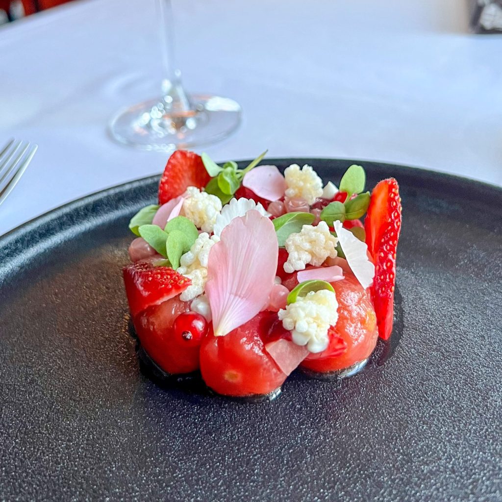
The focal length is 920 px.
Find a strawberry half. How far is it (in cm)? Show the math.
Pixel: (384, 250)
Edges: (384, 181), (384, 338)
Size in the image = 338 - 181 = 157 px
Actual size ≈ 4.0 cm
Distance = focal length * actual size / size in the image = 920 * 4.0 / 157 = 23.4 cm
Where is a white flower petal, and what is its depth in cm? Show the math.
Pixel: (355, 255)
Edges: (337, 220), (371, 284)
Size in the image = sqrt((371 - 337)^2 + (284 - 220)^2) = 72 px
Actual size ≈ 1.8 cm
Distance = focal length * actual size / size in the image = 920 * 1.8 / 72 = 23.0 cm
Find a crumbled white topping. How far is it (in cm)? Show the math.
Pixel: (196, 265)
Edges: (187, 301), (205, 232)
Size in the image = sqrt((205 - 187)^2 + (301 - 232)^2) = 71 px
Actual size ≈ 1.8 cm
Distance = focal length * actual size / size in the image = 920 * 1.8 / 71 = 23.3 cm
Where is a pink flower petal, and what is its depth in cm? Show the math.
Pixel: (241, 270)
Edges: (221, 336), (257, 211)
Size in the image = sqrt((257 - 221)^2 + (336 - 211)^2) = 130 px
Actual size ≈ 3.1 cm
Distance = focal length * actual size / size in the image = 920 * 3.1 / 130 = 21.9 cm
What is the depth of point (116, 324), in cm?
24.6
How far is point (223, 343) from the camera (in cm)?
21.9
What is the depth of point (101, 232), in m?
0.274
